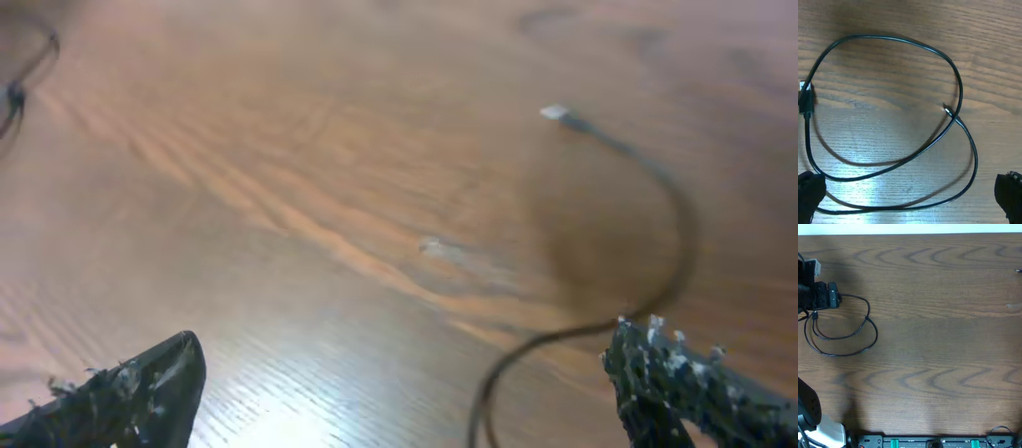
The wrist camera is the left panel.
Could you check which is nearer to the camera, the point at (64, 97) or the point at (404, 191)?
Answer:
The point at (404, 191).
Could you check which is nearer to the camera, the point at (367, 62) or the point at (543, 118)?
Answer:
The point at (543, 118).
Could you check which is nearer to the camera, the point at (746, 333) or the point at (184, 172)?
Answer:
The point at (746, 333).
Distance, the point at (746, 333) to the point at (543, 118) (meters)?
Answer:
Roughly 0.196 m.
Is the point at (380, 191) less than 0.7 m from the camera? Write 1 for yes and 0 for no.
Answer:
1
